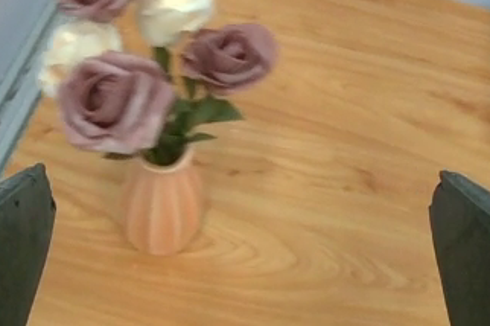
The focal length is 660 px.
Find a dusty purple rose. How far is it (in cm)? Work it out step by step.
Position in the image: (116, 96)
Edges: (60, 102), (172, 102)
Size in the image = 172 - 60 = 112 px
True size ≈ 5.4 cm
Depth = focal length * true size / size in the image = 660 * 5.4 / 112 = 31.8 cm
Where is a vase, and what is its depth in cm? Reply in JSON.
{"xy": [162, 195], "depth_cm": 41.5}
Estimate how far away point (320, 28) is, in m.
0.65
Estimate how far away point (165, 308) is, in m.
0.48
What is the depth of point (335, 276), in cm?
50.7
